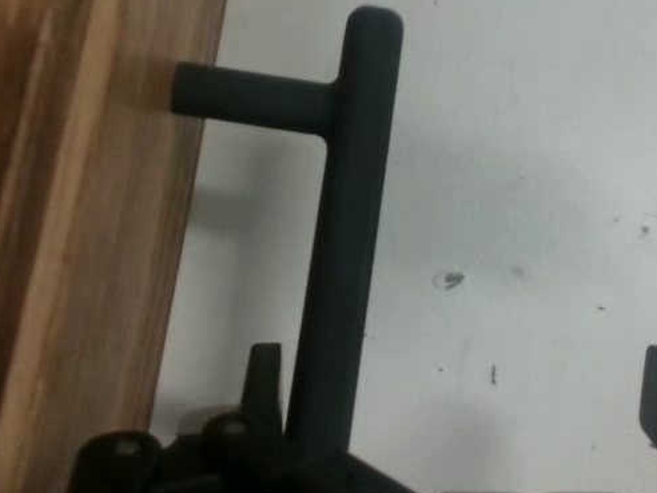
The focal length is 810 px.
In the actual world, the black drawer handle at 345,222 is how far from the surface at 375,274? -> My estimate is 2.9in.
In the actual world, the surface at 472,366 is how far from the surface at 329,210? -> My estimate is 3.7in.
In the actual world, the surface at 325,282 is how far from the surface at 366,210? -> My estimate is 0.8in.
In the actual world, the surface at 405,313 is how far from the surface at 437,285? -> My estimate is 0.6in.
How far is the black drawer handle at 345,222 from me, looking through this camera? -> The camera is 7.6in from the black drawer handle at 345,222.
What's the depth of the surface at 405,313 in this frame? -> About 10.3in from the camera.
